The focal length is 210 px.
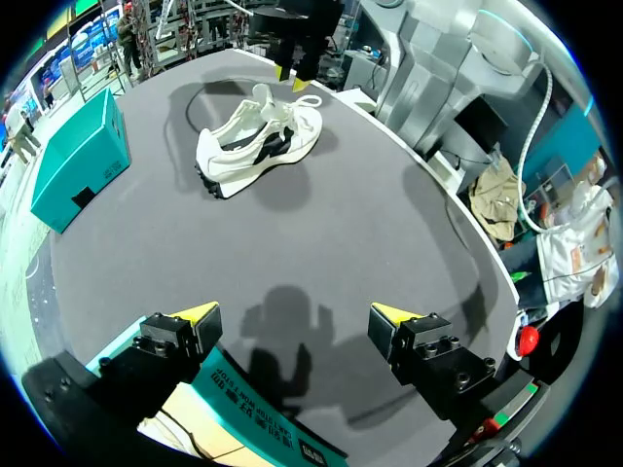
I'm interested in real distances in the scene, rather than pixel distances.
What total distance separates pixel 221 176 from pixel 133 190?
0.778 ft

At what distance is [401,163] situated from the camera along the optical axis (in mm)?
463

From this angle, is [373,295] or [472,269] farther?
[472,269]

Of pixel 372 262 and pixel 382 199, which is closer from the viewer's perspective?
pixel 372 262

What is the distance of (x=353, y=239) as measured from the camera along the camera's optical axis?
35.7cm

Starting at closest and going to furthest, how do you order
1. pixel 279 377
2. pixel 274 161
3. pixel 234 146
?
pixel 279 377 → pixel 234 146 → pixel 274 161

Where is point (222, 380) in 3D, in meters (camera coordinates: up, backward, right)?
(-0.172, -0.180, -0.097)

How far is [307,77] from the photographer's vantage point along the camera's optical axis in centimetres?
25.1

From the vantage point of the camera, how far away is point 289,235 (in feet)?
1.118

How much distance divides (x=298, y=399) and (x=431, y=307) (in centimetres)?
29.1

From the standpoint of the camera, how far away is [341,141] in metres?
0.455

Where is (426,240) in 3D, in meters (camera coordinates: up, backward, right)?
(-0.016, -0.383, 0.257)

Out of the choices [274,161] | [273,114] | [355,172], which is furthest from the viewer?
[355,172]

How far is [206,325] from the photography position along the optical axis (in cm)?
8.6

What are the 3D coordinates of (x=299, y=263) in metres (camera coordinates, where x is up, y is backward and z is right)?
(-0.048, -0.325, -0.010)

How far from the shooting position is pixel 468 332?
313mm

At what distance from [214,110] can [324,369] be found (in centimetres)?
63.2

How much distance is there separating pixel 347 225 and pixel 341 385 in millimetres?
278

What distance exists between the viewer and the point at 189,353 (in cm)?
6.6

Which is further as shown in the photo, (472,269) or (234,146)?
(472,269)

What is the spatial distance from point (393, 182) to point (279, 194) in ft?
0.849

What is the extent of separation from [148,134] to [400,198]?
661 mm

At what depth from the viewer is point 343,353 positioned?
0.278m
